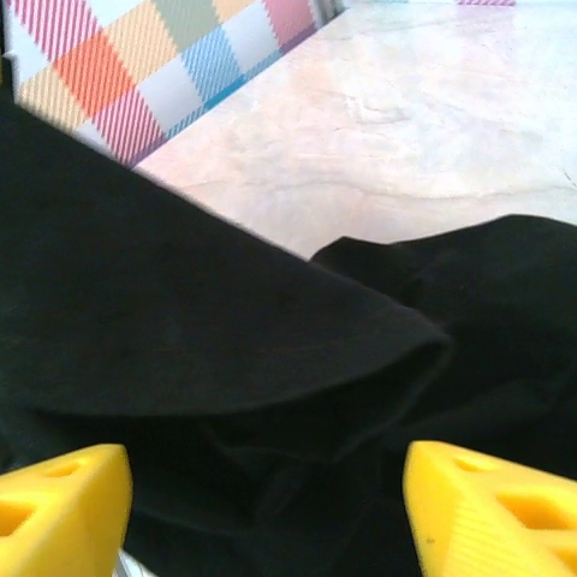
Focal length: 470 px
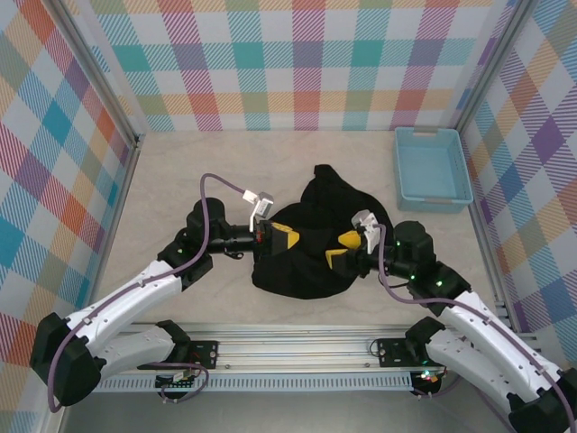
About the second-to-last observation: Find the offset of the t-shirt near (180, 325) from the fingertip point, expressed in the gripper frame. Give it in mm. left by 19 millimeters / up by 17 millimeters / forward by 26 millimeters
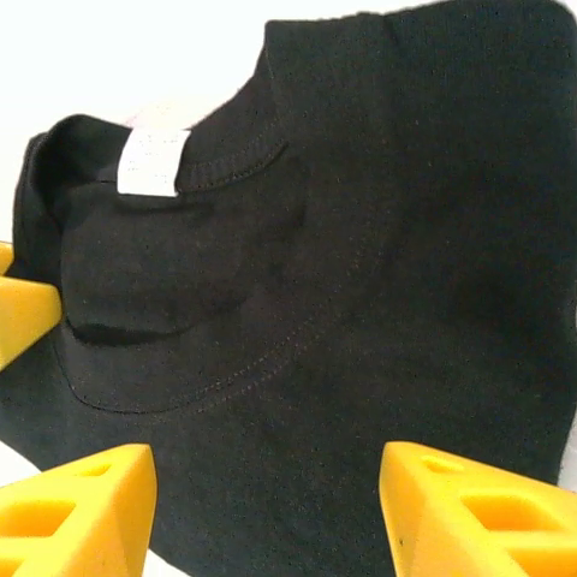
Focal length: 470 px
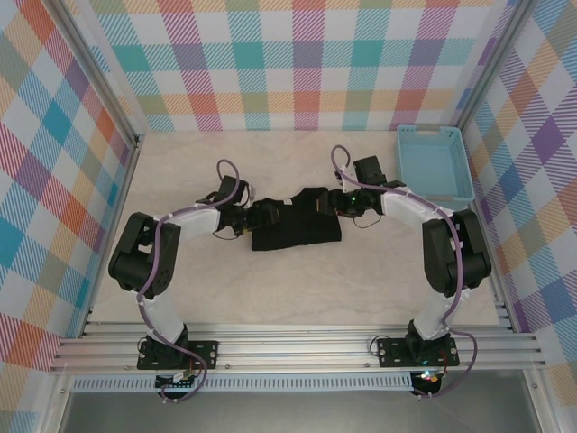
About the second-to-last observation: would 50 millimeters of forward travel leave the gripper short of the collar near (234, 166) yes
